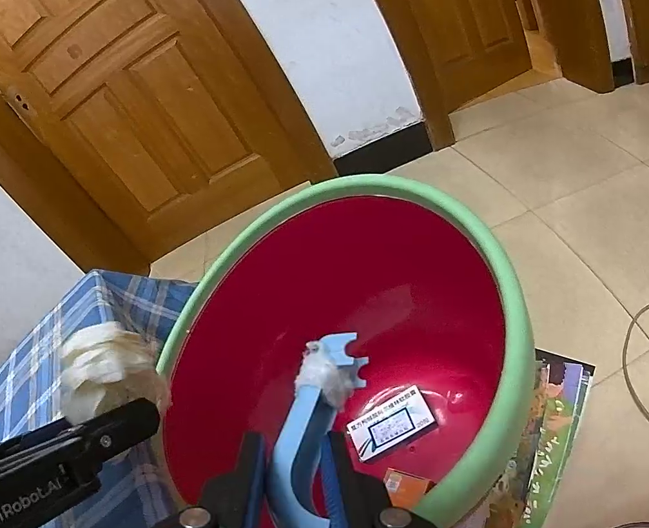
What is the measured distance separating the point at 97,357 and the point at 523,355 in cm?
18.4

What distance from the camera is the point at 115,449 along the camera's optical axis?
13.0cm

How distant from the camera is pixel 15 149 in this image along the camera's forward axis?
41.06 inches

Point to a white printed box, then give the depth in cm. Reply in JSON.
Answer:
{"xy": [393, 421], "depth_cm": 38.4}

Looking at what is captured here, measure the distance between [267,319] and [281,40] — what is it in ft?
3.323

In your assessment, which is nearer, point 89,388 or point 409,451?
point 89,388

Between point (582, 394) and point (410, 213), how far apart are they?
0.967 ft

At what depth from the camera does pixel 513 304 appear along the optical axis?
166 millimetres

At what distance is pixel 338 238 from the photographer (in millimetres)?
298

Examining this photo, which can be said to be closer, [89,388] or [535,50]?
[89,388]

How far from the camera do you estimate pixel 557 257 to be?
2.703 feet

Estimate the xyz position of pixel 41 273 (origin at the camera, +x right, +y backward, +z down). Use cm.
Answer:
(-108.9, -125.8, -1.7)

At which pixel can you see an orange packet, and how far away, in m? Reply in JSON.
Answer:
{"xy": [403, 486], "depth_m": 0.299}

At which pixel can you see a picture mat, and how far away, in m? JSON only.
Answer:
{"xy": [548, 450], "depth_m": 0.325}

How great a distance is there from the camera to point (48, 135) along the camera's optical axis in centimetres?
119.9

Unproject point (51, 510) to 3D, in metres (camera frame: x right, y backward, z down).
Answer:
(-0.079, -0.077, 0.067)

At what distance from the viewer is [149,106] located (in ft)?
4.126

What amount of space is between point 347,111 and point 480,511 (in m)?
1.172

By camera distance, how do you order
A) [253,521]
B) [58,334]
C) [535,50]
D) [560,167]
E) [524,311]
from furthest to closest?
[535,50] > [560,167] > [58,334] > [524,311] > [253,521]

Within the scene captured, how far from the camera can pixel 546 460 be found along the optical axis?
0.319 m
